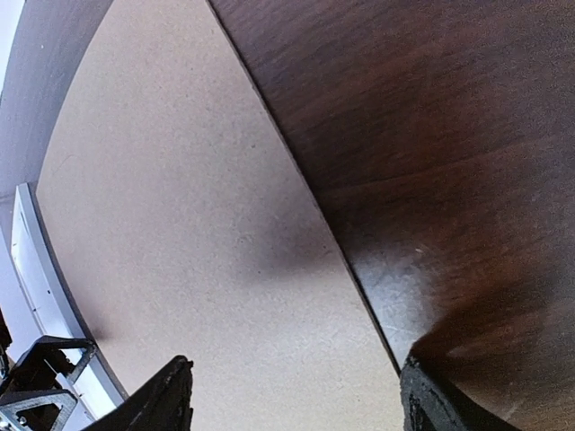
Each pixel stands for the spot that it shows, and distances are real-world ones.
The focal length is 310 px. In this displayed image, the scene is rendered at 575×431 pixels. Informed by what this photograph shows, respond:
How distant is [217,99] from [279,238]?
5.5 centimetres

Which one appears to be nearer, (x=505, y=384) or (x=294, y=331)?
(x=505, y=384)

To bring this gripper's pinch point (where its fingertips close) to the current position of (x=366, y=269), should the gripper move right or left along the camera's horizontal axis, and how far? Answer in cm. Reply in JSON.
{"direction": "right", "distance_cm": 2.1}

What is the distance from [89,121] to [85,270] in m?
0.130

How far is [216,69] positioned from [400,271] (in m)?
0.094

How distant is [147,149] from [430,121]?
0.119m

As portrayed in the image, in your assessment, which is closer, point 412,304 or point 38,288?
point 412,304

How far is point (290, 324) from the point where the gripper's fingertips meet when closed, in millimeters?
23

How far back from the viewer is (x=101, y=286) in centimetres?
20.3

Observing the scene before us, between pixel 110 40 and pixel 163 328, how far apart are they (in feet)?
0.561

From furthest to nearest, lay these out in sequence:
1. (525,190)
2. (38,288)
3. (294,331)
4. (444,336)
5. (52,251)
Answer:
(38,288) → (52,251) → (294,331) → (444,336) → (525,190)

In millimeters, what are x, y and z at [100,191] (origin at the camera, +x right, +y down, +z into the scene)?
(-120, -14, 165)

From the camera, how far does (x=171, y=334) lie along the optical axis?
0.161 m

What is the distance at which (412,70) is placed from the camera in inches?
2.79

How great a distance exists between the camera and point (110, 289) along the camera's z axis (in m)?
0.193

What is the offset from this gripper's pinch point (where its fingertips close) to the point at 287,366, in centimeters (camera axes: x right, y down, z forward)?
(-0.3, 1.1, 2.7)

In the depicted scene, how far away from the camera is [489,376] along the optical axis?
7.8 cm

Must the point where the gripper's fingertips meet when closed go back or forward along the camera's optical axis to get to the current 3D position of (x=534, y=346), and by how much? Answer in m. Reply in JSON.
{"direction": "back", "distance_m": 0.024}

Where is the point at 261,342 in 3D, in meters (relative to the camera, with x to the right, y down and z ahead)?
(-0.013, 0.055, 0.122)

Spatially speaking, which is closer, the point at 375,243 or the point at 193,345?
the point at 375,243

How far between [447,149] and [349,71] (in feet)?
0.115

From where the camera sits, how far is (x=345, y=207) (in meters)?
0.091

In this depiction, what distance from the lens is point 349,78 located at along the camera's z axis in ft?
0.263

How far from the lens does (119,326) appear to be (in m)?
0.204

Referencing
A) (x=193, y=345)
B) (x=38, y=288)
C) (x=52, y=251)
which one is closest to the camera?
(x=193, y=345)

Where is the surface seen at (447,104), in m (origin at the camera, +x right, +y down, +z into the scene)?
(0.041, -0.028, 0.069)

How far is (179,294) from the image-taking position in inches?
5.68
